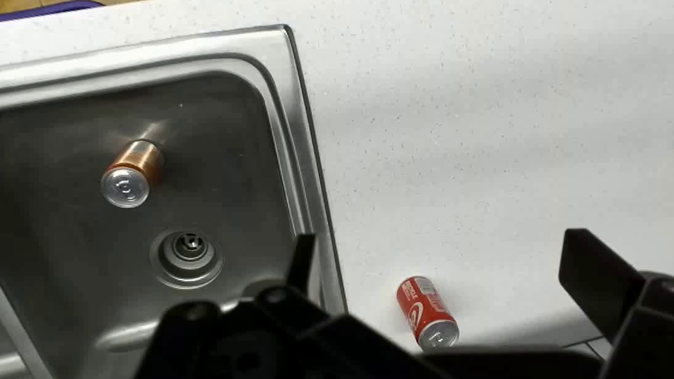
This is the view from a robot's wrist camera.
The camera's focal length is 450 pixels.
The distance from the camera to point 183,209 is 69.7 cm.
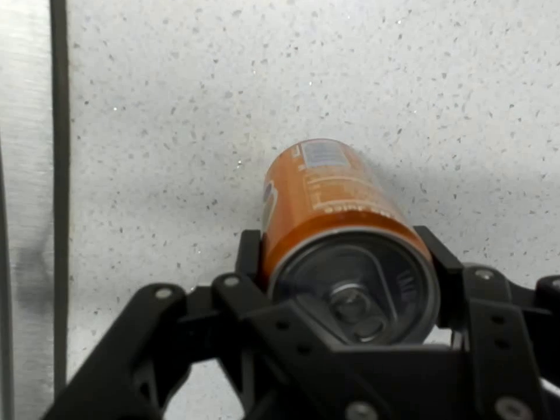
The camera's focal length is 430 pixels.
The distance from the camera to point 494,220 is 25.7 cm.
